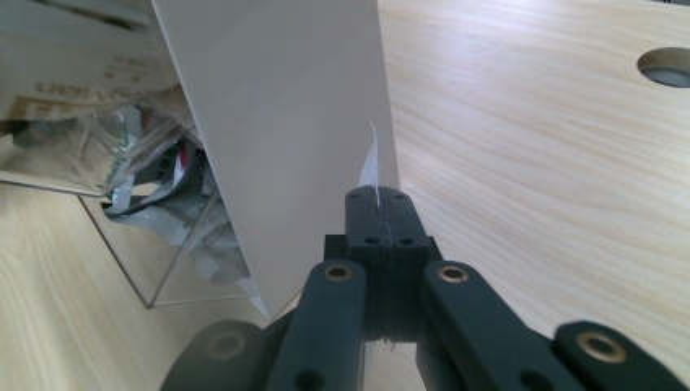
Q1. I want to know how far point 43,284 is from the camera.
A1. 273 mm

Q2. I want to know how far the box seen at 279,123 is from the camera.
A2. 143 mm

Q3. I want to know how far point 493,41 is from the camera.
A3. 332 mm

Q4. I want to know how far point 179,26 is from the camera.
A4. 99 mm

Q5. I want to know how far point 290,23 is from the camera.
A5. 125 mm

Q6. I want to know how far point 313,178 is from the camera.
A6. 176 mm

